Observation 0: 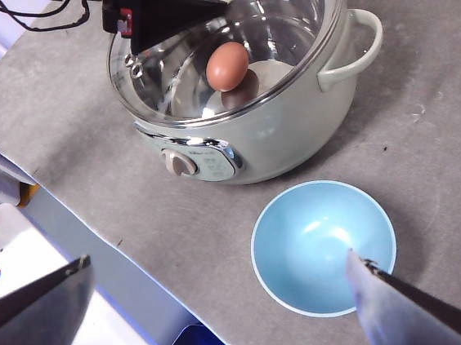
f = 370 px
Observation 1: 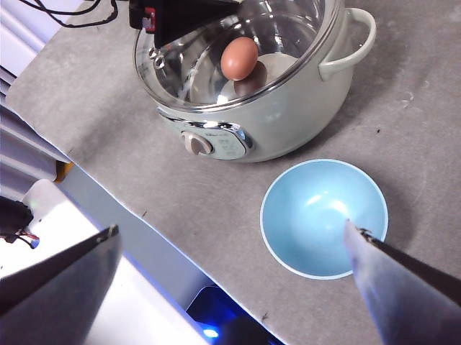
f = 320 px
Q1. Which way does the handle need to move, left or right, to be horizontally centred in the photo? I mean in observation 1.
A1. left

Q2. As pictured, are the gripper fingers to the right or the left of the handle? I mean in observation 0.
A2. left

